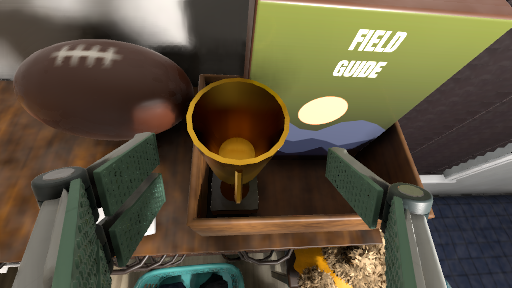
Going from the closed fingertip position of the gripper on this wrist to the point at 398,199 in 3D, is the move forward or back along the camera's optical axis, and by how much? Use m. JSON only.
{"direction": "back", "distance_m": 0.063}

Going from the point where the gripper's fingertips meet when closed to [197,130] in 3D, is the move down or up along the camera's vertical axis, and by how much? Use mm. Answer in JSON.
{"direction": "up", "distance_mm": 32}

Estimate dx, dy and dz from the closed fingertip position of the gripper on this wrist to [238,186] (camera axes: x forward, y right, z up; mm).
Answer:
(8, -6, -14)

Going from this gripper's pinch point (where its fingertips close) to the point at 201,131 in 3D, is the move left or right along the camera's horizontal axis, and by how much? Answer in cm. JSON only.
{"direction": "left", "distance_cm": 4.0}

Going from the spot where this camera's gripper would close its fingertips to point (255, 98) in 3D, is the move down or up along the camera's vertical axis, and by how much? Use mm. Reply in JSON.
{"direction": "up", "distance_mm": 64}

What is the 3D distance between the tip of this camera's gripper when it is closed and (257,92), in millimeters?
75

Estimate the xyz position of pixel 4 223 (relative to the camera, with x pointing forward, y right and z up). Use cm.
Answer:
(34.5, -38.9, -12.3)

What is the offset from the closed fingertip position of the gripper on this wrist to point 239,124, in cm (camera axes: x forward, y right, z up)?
(6.4, -1.0, 4.2)

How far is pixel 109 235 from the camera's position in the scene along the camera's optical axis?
0.127m

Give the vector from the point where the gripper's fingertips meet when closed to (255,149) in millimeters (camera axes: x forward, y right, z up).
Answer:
(72, 7, 15)

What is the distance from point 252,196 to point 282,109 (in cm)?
20.7

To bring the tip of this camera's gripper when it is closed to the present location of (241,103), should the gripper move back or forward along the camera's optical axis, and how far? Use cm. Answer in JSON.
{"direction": "forward", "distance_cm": 4.3}

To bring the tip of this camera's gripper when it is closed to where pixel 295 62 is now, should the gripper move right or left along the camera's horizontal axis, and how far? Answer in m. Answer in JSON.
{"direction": "right", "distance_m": 0.045}

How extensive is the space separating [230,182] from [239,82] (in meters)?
0.105

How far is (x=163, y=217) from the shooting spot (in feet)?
1.220

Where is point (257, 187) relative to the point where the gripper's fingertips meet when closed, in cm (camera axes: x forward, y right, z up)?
(19.3, 1.0, -5.1)

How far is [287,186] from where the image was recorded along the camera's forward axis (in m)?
0.410

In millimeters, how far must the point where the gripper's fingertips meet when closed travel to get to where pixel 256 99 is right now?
72

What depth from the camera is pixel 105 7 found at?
353mm

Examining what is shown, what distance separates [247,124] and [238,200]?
8.3 centimetres
